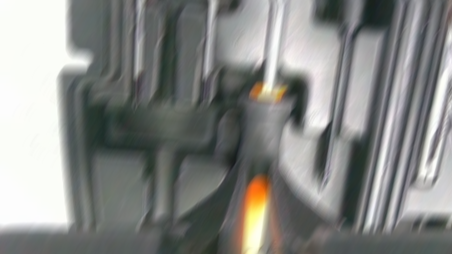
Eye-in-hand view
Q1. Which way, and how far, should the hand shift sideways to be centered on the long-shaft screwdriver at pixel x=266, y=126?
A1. Right: 4 mm

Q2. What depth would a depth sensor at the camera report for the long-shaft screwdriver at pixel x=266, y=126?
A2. About 140 mm

